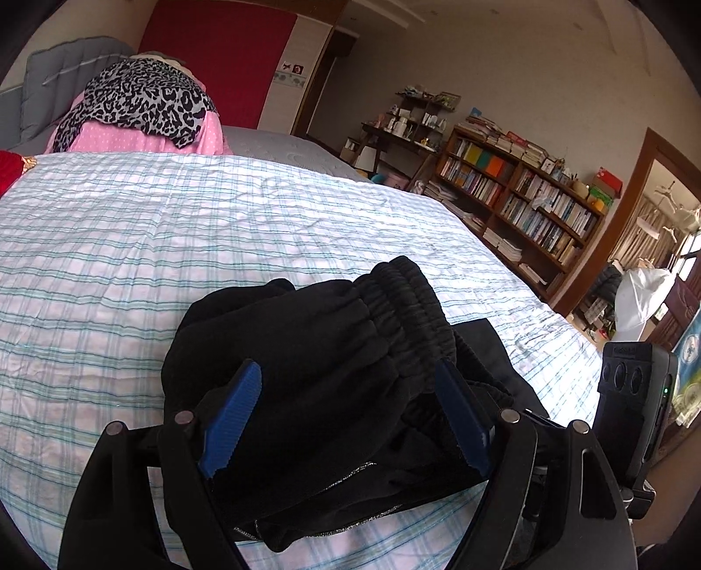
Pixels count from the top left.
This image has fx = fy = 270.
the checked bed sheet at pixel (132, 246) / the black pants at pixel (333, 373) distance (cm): 31.3
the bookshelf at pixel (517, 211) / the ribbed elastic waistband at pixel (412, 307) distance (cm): 231.4
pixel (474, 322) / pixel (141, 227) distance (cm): 47.5
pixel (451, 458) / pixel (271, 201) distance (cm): 51.1
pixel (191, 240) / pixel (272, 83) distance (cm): 376.3
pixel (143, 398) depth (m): 0.148
